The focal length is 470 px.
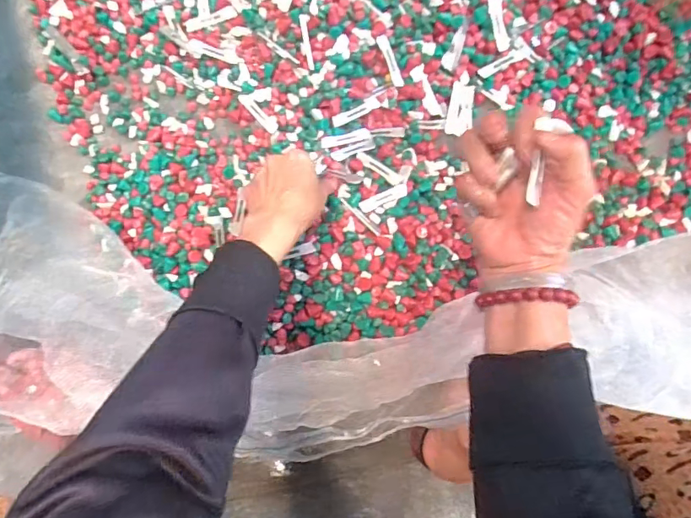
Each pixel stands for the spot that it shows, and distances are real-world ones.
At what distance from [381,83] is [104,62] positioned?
32.1 centimetres

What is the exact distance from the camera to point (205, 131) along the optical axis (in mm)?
537

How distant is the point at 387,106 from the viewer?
1.765ft

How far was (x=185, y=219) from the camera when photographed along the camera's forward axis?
515 millimetres

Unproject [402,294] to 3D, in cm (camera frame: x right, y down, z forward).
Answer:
(6.0, 3.9, 51.4)

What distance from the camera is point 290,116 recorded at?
0.53m

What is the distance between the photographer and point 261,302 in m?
0.34

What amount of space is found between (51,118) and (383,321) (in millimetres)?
442

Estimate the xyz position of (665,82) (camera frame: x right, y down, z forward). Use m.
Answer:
(0.365, -0.202, 0.557)

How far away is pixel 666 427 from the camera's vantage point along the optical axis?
1.029 feet

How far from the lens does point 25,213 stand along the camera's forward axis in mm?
485

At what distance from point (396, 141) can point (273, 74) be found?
158 millimetres

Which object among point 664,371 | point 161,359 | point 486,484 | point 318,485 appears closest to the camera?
point 161,359

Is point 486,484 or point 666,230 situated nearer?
point 486,484

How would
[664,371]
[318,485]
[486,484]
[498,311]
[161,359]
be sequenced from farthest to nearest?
[318,485] → [664,371] → [498,311] → [486,484] → [161,359]

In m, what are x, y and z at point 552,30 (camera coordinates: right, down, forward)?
(0.234, -0.259, 0.547)

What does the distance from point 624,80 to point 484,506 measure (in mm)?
500

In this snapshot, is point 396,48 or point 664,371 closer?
point 664,371

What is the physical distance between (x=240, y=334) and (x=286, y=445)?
0.671 ft

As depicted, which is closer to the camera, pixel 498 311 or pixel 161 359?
pixel 161 359

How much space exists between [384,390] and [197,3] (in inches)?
17.86

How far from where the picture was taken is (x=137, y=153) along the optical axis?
0.53 metres

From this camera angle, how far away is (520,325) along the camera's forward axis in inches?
12.83
